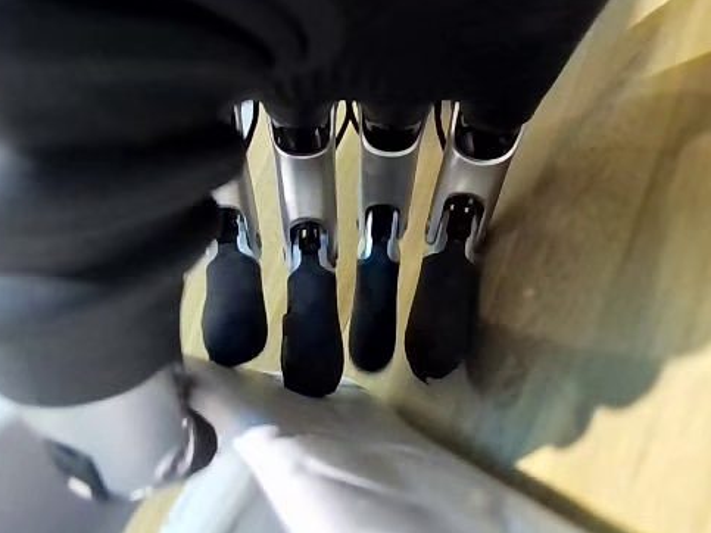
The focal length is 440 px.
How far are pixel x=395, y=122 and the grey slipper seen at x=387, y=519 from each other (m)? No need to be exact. 0.08 m
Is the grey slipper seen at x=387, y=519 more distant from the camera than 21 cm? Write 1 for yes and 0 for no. 0
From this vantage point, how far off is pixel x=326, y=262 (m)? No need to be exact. 0.12 m
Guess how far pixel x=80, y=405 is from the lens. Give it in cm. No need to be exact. 6 cm
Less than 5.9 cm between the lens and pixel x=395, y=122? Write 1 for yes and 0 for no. 0
